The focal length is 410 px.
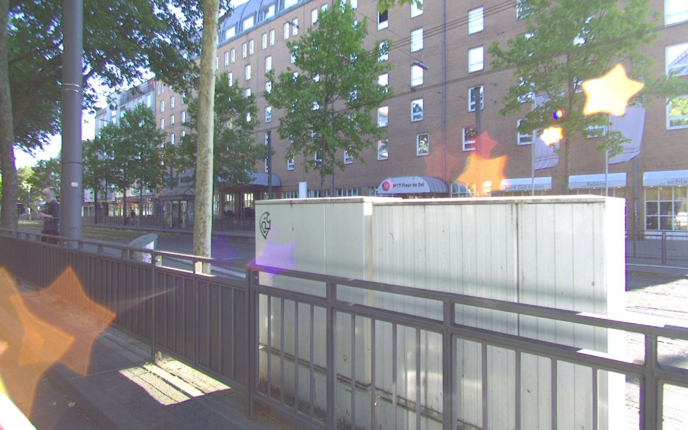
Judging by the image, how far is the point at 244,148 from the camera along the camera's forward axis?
31.0 meters

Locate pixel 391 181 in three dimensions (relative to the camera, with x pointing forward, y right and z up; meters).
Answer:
(30.95, 3.57, 2.44)

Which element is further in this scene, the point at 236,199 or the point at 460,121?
the point at 236,199

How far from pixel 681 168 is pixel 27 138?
49642 millimetres

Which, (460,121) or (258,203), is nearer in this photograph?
(258,203)

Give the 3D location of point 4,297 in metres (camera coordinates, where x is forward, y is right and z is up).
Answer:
(6.37, -5.43, -1.28)

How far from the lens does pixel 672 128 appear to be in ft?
74.3

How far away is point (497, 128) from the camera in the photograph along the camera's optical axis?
93.8 feet

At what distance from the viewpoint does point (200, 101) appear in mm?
4119

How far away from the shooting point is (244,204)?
48.7m

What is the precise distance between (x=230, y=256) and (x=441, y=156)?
68.0 feet

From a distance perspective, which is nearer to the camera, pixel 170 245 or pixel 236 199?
pixel 170 245

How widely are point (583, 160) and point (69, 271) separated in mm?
27080

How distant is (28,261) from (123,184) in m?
39.4

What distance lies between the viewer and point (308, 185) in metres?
40.9

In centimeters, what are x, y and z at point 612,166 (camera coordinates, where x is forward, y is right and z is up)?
(2426, 1549, 272)

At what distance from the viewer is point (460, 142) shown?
99.6ft

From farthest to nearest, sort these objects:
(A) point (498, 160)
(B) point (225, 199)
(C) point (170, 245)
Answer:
(B) point (225, 199) > (A) point (498, 160) > (C) point (170, 245)

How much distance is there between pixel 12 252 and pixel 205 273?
3701 mm

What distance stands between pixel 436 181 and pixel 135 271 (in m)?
24.4

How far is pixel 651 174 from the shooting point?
75.9 ft

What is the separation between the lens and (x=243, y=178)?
28.4m

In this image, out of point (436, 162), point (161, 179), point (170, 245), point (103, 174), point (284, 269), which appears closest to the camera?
point (284, 269)
